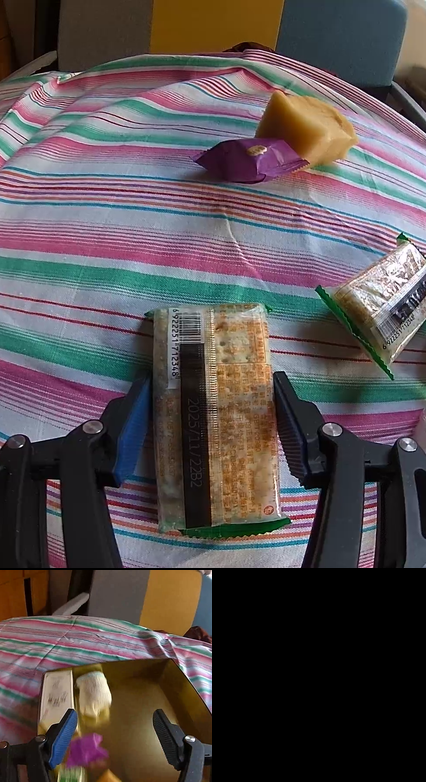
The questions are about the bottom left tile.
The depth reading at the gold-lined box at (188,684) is 25 cm.
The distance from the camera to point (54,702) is 20 cm.
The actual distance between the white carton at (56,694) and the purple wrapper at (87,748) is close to 10 cm.
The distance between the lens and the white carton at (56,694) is 21 cm.
